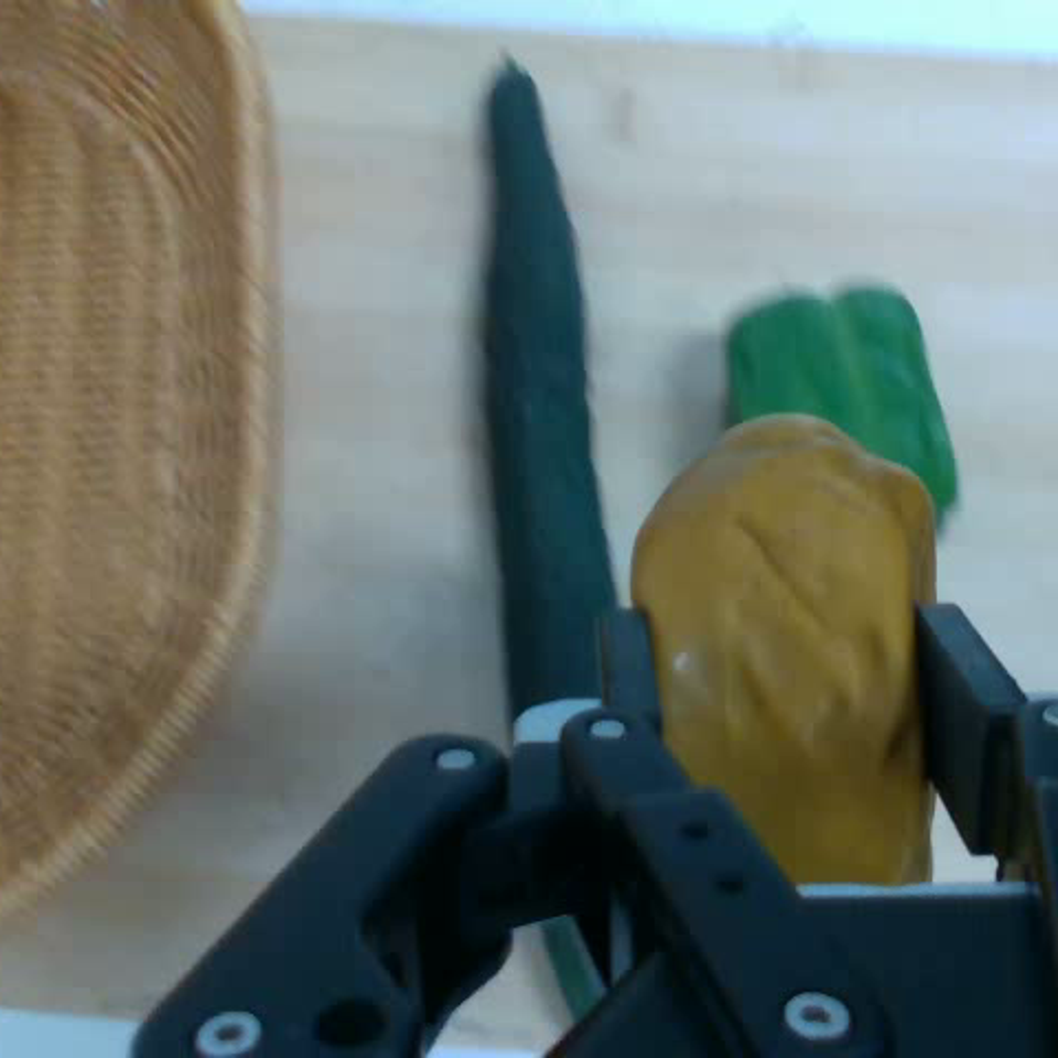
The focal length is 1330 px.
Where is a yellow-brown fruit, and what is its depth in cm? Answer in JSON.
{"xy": [799, 629], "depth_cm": 18.7}
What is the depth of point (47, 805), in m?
0.396
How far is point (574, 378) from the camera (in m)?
0.427
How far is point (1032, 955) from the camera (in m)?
0.109
